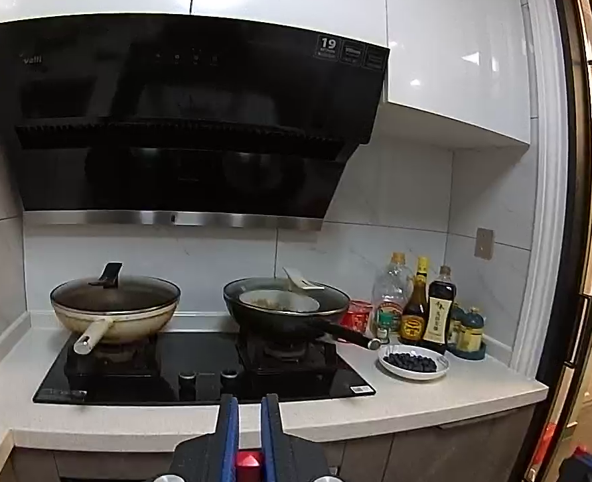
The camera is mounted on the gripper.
**Question:** Seen from the camera, which is farther off, pixel (537, 96) or pixel (27, 87)?
A) pixel (537, 96)
B) pixel (27, 87)
**Answer:** A

**Question:** Seen from the camera, which is farther off, pixel (538, 51) or pixel (421, 194)?
A) pixel (538, 51)
B) pixel (421, 194)
**Answer:** B

**Question:** Guess how far pixel (168, 251) is from the lens.
A) 2253 millimeters
B) 1193 millimeters
**Answer:** B

**Question:** How far away from the viewer does pixel (175, 331) sit?
A) 1180 millimeters
B) 2151 millimeters
C) 3922 millimeters
**Answer:** A

**Question:** Could you estimate how far pixel (204, 332) is from the camera?
A) 1206 millimeters
B) 11725 millimeters
C) 5494 millimeters
D) 2574 millimeters
**Answer:** A

